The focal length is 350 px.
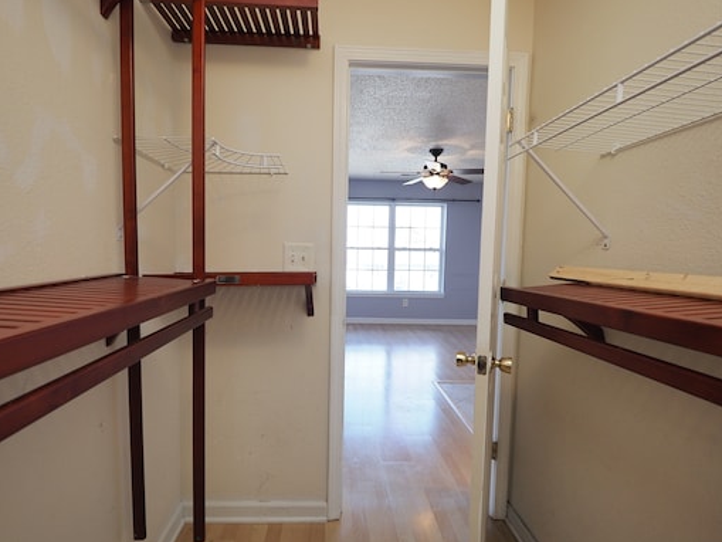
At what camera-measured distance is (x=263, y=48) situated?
4.78 feet

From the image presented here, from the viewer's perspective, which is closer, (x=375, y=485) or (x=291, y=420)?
(x=291, y=420)

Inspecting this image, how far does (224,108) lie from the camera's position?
1.47m

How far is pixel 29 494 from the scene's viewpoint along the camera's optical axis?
2.38 ft

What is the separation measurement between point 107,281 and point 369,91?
228 cm

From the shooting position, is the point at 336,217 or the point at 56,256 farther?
the point at 336,217

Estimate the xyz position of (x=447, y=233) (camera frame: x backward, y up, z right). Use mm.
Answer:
(-6011, 630, 1423)

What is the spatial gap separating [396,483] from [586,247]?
1509mm

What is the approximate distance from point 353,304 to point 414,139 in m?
3.05

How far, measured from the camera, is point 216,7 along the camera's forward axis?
46.0 inches

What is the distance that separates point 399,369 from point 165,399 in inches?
111

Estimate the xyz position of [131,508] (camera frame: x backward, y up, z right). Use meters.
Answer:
(-1.12, -0.79, -0.77)

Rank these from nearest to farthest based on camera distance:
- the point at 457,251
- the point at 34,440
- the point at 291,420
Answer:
the point at 34,440 < the point at 291,420 < the point at 457,251

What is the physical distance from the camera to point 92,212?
910 mm

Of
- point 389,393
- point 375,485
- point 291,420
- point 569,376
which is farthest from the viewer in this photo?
point 389,393

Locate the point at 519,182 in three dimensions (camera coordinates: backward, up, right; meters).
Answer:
(-1.61, 0.39, 0.70)

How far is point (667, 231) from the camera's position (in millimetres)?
974

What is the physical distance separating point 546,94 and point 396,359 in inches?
129

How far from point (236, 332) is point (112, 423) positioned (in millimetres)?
592

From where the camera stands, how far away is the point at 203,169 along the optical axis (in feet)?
3.20

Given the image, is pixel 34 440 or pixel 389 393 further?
pixel 389 393

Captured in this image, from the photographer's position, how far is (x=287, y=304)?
1558mm

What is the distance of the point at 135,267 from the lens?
99cm
